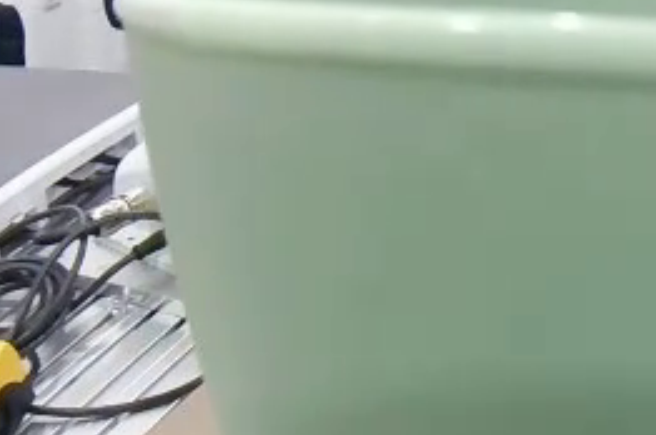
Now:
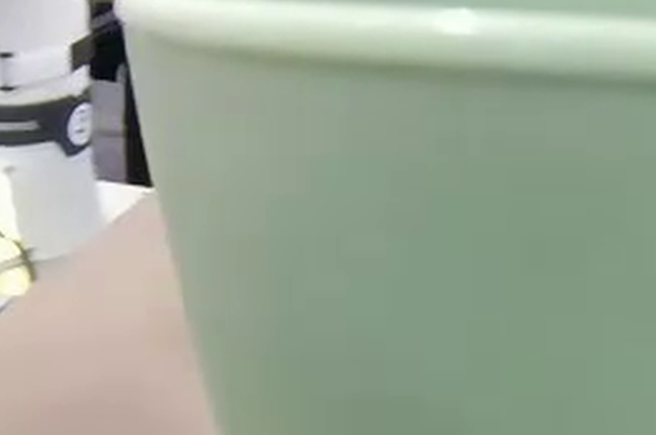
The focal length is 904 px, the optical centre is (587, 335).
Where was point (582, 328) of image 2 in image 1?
moved
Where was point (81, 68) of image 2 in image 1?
hidden
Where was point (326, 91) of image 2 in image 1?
on the gripper
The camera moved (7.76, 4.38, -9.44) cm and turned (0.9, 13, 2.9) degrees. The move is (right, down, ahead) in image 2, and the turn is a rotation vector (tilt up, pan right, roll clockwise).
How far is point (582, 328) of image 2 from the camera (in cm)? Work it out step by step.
Same point in image 1: it moved, so can't triangulate
Estimated depth: about 5.5 cm
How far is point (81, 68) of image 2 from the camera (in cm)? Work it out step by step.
Same point in image 1: hidden, so can't triangulate
Estimated depth: about 66.7 cm
